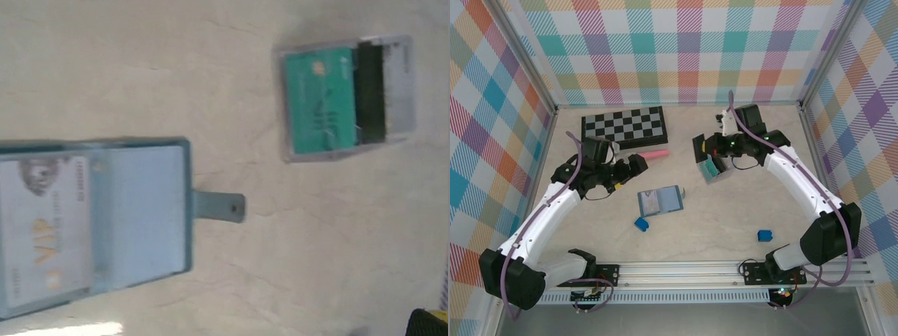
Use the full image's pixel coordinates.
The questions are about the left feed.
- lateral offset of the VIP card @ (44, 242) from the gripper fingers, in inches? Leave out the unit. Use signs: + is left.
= 3.6
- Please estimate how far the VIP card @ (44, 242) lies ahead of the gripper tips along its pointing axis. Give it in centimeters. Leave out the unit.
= 14.0
